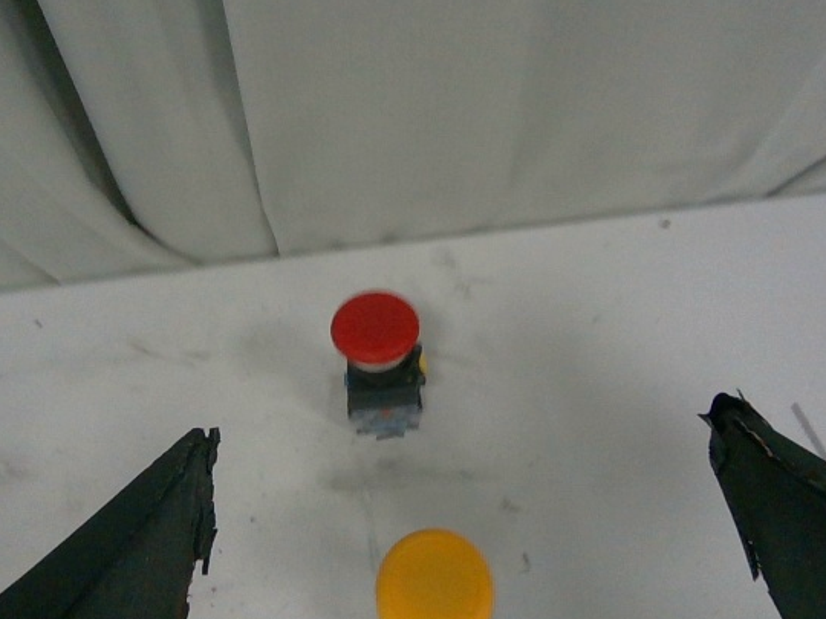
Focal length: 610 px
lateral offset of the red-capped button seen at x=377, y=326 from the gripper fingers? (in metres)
Close to 0.014m left.
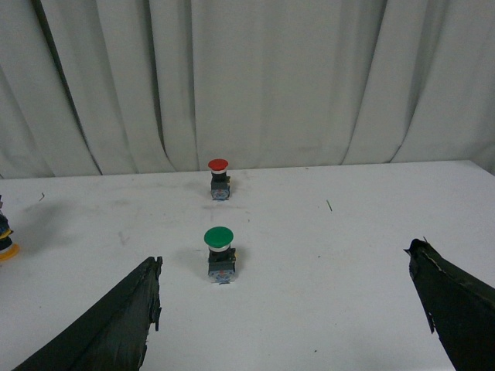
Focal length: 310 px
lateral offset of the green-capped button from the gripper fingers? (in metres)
Close to 0.047m left.
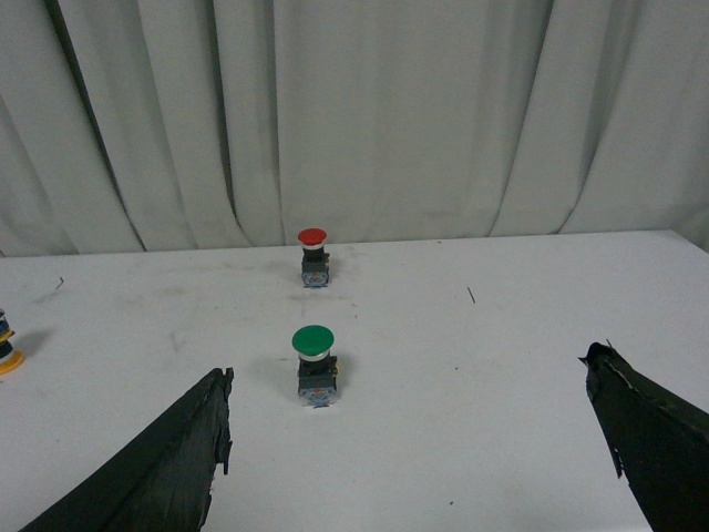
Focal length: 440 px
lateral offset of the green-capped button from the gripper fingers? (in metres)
Close to 0.047m left.
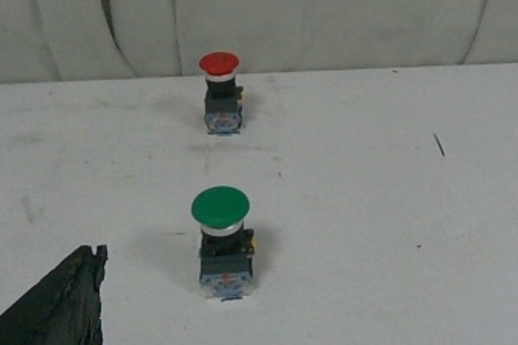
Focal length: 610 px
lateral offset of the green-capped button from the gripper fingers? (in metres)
Close to 0.047m left.
